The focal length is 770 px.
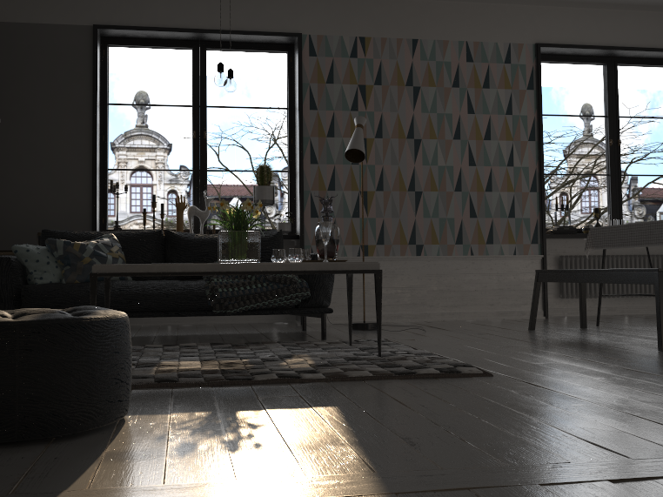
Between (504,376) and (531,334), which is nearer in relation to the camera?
(504,376)

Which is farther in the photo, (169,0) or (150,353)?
(169,0)

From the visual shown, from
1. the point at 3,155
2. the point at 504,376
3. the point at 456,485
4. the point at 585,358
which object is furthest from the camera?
the point at 3,155

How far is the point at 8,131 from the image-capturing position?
21.1 feet

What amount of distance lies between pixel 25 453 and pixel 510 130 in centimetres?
611

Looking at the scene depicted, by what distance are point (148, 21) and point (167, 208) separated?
1218 inches

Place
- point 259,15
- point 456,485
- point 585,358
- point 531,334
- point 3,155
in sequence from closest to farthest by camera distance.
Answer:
point 456,485
point 585,358
point 531,334
point 3,155
point 259,15

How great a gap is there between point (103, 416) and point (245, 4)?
537 centimetres

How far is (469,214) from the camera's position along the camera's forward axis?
7203 mm

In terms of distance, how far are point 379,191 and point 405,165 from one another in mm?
345

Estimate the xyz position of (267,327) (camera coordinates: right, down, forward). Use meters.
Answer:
(-0.53, 0.66, 6.44)

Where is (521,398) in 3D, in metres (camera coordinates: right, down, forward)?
(0.67, 0.53, 2.77)

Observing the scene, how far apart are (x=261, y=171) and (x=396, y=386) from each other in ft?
13.2

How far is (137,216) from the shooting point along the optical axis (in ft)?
120

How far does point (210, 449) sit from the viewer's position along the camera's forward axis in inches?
79.0

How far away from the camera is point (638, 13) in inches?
299

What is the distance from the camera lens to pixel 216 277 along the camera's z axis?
5.17 meters

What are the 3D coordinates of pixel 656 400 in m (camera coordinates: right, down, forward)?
(1.13, 0.53, 2.71)

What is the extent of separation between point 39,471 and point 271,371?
165cm

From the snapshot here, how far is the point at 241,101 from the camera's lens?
37.8 m

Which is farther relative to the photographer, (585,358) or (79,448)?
(585,358)

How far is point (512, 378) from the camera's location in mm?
3302

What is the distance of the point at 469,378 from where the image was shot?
10.9 feet
